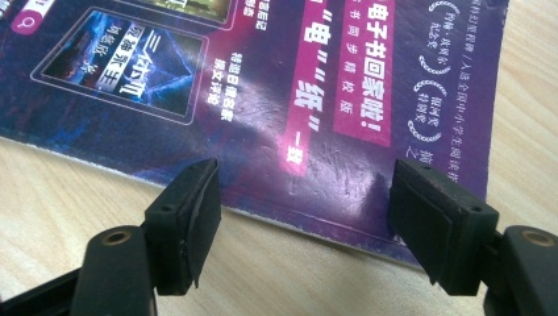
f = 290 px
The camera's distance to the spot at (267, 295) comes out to 0.11 metres.
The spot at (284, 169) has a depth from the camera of 0.10 metres.
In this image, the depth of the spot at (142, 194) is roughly 0.11 metres.
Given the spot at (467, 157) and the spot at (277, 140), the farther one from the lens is the spot at (467, 157).
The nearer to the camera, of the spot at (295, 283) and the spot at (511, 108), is the spot at (295, 283).
